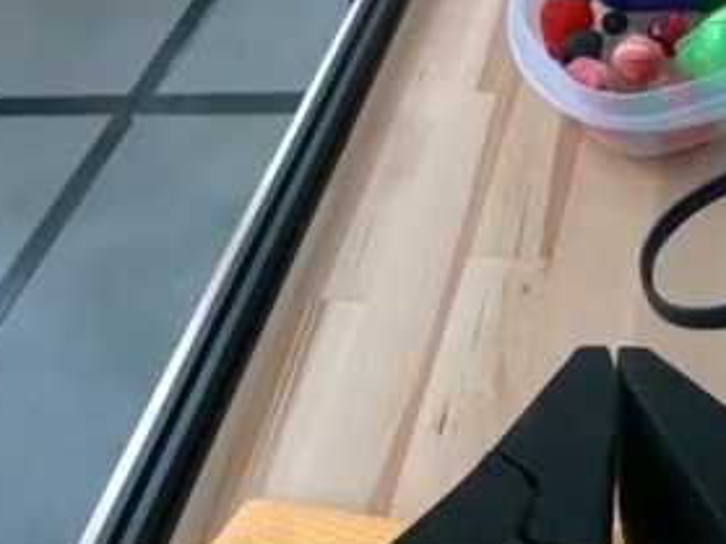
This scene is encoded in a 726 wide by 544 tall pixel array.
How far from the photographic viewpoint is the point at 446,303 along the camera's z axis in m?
0.41

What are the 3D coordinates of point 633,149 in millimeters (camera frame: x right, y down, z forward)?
(135, -62, 407)

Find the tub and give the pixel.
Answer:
[688, 16]

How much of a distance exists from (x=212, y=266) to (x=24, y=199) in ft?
2.09

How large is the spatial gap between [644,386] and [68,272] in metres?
1.96

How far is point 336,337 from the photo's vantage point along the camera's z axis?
41.9 cm

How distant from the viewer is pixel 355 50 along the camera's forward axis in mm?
536

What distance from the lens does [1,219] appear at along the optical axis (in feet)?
7.05

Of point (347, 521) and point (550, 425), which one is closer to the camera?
point (550, 425)

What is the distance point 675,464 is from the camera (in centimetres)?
7.0

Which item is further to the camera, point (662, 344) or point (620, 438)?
point (662, 344)

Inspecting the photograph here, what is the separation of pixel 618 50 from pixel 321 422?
23.3 centimetres

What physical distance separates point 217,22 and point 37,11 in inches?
27.84

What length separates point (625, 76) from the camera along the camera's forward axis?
16.26 inches

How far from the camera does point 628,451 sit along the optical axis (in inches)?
3.31

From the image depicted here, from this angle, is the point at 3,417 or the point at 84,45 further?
the point at 84,45

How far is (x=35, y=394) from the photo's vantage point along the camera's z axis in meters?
1.75

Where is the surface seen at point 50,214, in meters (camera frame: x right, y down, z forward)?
(-0.685, -0.132, 2.093)
